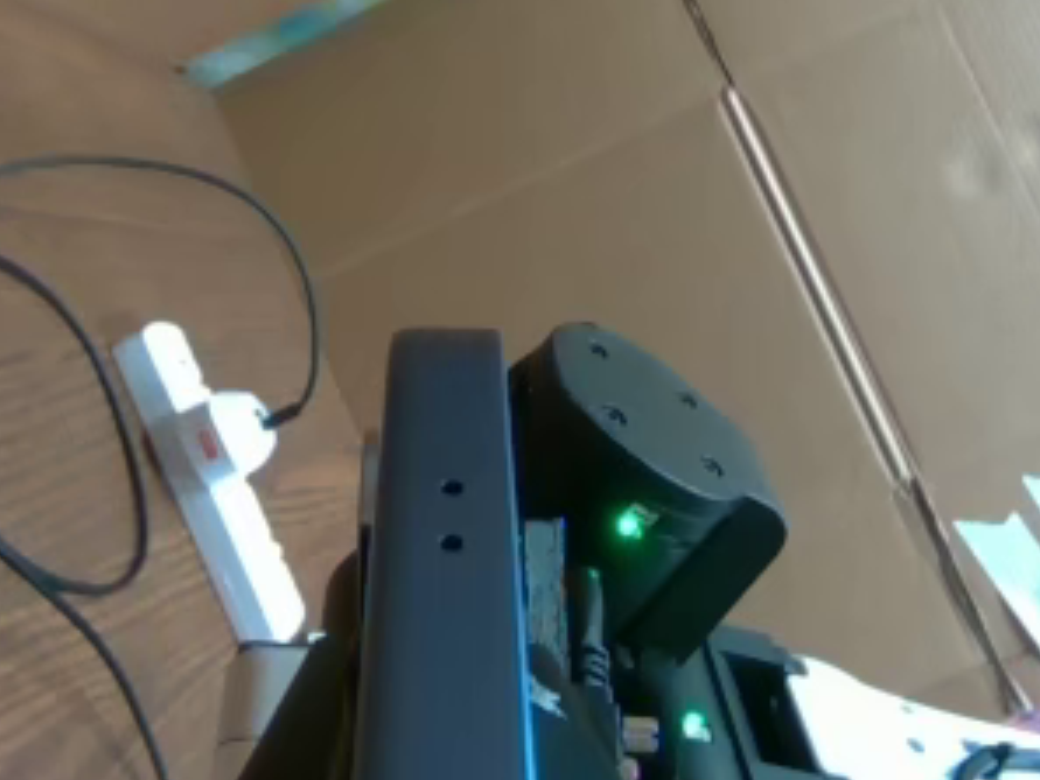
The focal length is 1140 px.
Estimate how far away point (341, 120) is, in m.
1.083
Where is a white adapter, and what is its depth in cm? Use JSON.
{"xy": [211, 431], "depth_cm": 66.0}
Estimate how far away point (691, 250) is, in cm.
101.9
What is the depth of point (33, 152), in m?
0.700
